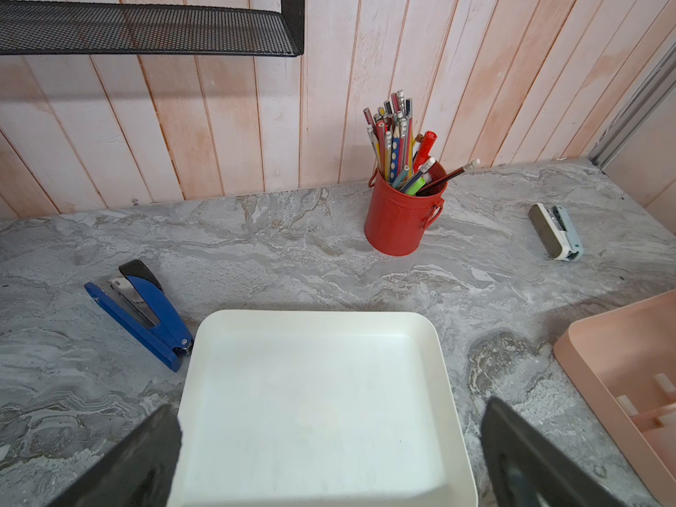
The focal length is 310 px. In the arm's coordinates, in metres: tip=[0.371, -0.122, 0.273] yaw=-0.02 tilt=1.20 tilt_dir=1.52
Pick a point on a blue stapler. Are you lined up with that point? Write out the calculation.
Blue stapler: at (141, 308)
Where the gripper would land if lowered vertically: (309, 492)
Offset right in the picture ≈ -0.201 m
Offset up in the picture ≈ 0.156 m
Picture right, in the arm's axes = (cos(yaw), sin(yaw)) = (cos(-0.02), sin(-0.02)) = (1.000, -0.020)
Picture up, in the arm's axes = (-sin(yaw), cos(yaw)) = (0.020, 1.000)
Move = offset right · picture right + offset up · picture up = -0.201 · (1.000, -0.020) + 0.156 · (0.020, 1.000) = (-0.198, 0.160) m
Target = tip + move = (0.371, -0.122) + (-0.198, 0.160) = (0.173, 0.038) m
Distance to move = √((-0.198)² + 0.160²) = 0.255 m
Lined up (within 0.02 m)? 0.255 ≥ 0.02, so no
